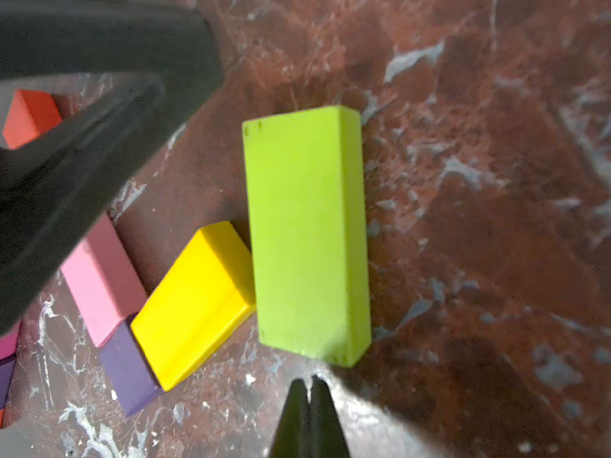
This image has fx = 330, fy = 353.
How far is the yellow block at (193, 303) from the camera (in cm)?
11.5
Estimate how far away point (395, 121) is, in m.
0.09
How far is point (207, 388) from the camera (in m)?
0.14
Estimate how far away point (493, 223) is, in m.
0.08
